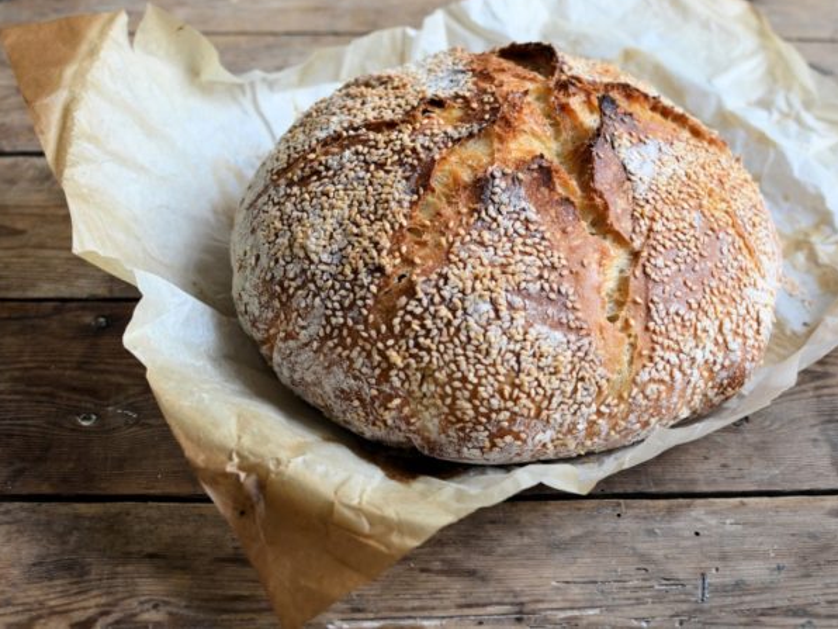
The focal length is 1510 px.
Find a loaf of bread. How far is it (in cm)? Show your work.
Position in the image: (506, 259)
Opposite edges: (232, 242), (776, 272)
Apparent size = √((776 − 232)² + (272 − 242)²) = 545 px
Real size ≈ 23.5 cm
Depth = focal length × real size / apparent size = 1510 × 23.5 / 545 = 65.1 cm
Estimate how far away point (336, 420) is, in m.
0.66
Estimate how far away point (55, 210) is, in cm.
78.3
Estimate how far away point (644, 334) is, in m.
0.64
